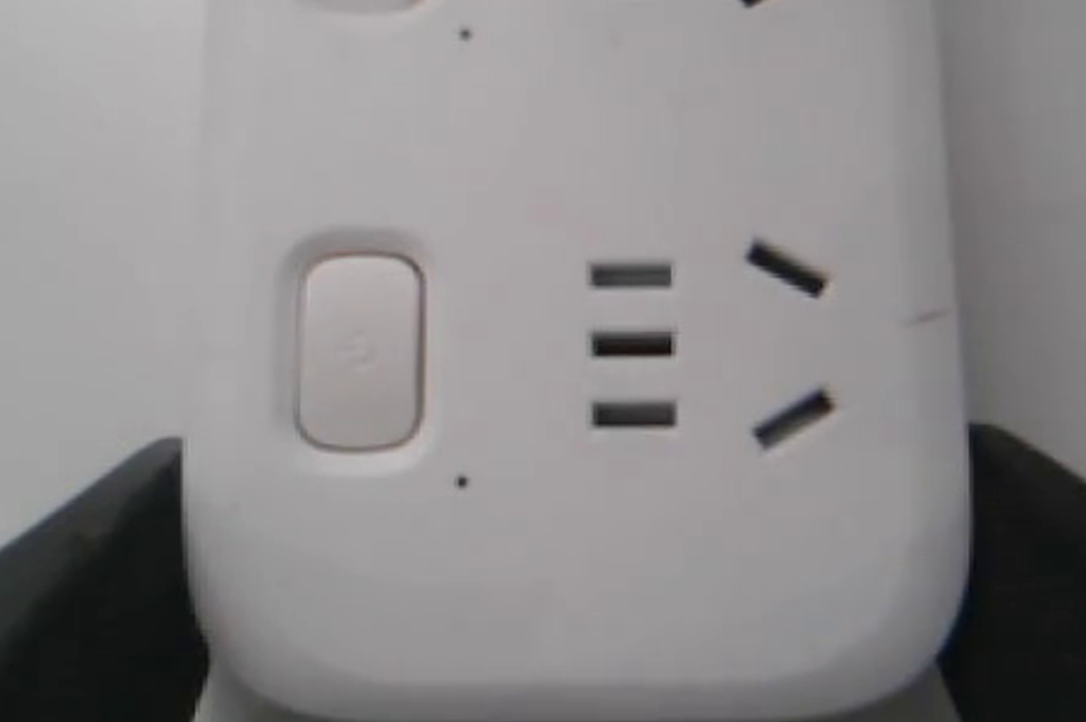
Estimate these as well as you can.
**An instruction says 'move ___ from the power strip to reach the switch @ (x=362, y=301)' in the camera's view. Which word would make it wrong, left or right? Answer in JSON.**
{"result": "right"}

**From the camera's view, the space between the power strip and the switch lies on which side of the switch, left or right? Answer in JSON.**
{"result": "right"}

**Trimming the picture strip by strip from its top, does the switch survive longer than the power strip? Answer in JSON.**
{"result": "no"}

